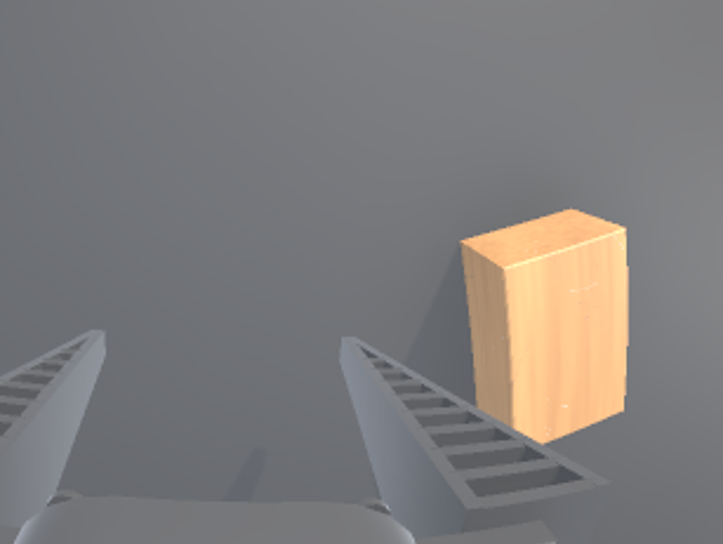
Q: Estimate depth: the block seen at (x=549, y=323). (Unit: centimetres) Roughly is fine. Write numbers in words.
A: Seventeen centimetres
Q: Taking depth into account, what's the distance between point (x=714, y=538) and point (x=498, y=312)? (Unit: centimetres) Roughly is fine. Write numbers in words.
A: Twenty-six centimetres
Q: What's the camera-distance offset of point (x=693, y=533) beyond point (x=655, y=102)? (Unit: centimetres) Roughly is fine. Write numbers in words.
A: Eight centimetres
Q: Guess how far point (x=500, y=184) is from the lens. (Unit: centimetres) Roughly is fine. Write numbers in words.
A: Eighteen centimetres
